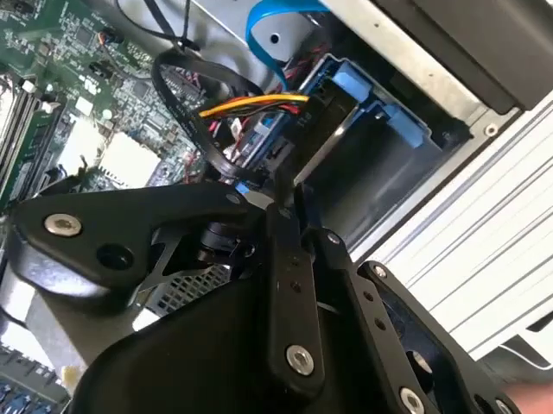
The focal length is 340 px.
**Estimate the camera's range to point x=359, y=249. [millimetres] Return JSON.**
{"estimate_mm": 166}

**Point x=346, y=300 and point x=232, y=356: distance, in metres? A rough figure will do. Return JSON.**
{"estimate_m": 0.03}

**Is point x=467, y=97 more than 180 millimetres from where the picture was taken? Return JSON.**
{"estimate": false}

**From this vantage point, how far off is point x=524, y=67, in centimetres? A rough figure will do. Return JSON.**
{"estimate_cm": 13}

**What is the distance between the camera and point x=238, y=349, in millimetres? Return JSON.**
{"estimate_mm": 69}

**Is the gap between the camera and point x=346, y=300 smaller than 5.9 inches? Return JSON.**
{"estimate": true}

